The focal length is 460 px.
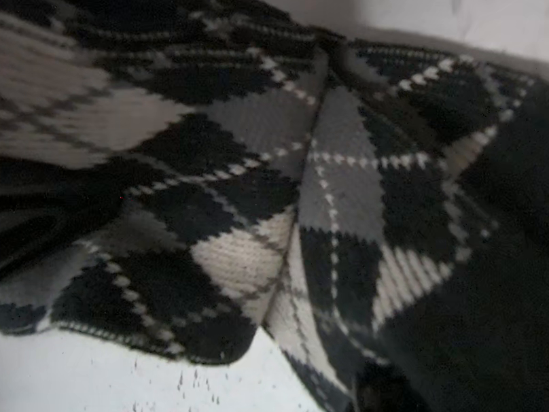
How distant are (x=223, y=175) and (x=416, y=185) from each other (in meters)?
0.043

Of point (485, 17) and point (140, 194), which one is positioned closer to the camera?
point (485, 17)

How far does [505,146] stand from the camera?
0.235 feet

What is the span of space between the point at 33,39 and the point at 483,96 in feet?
0.251

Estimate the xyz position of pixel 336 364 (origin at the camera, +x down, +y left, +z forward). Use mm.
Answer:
(31, -14, 100)

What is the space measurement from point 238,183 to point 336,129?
2.5 cm

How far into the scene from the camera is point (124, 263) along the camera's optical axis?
0.376 feet

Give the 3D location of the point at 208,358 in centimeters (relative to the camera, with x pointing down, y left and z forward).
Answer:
(3.3, 1.4, 11.7)

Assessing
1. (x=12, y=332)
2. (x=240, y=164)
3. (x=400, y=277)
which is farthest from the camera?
(x=12, y=332)

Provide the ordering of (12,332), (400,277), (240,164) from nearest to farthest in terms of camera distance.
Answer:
(400,277), (240,164), (12,332)

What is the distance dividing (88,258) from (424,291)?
7.7 centimetres

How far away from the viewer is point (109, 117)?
0.089m

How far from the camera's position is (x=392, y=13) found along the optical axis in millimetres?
99

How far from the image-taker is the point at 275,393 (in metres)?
0.140

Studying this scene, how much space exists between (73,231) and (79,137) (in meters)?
0.027

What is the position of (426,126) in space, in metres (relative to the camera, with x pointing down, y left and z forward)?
(-0.015, -0.030, 0.084)

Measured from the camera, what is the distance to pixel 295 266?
4.40 inches

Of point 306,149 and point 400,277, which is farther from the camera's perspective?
point 306,149

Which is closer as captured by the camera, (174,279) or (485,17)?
(485,17)

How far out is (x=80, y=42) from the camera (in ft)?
0.269

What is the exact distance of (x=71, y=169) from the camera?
10.0cm

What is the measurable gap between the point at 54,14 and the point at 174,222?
0.047 metres

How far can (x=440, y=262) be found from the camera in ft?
0.235
